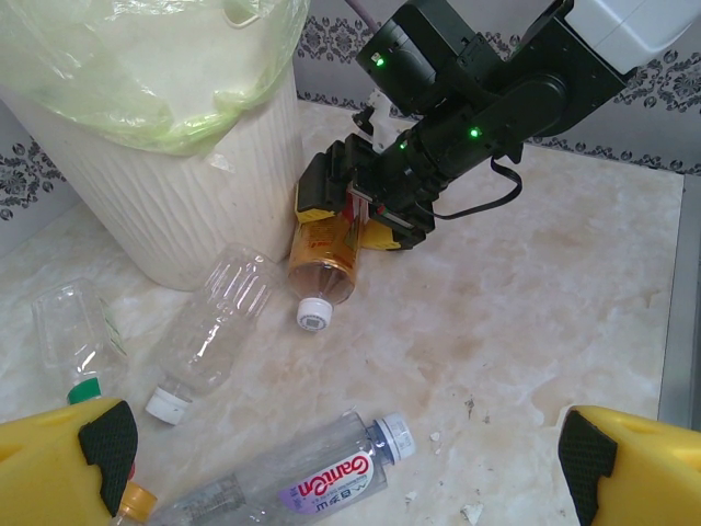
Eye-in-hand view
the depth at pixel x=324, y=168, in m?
0.394
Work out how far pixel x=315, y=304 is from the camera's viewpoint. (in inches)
15.0
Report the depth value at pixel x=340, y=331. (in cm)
41.1
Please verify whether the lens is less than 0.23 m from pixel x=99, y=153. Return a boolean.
False
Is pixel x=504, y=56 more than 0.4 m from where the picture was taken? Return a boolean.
True
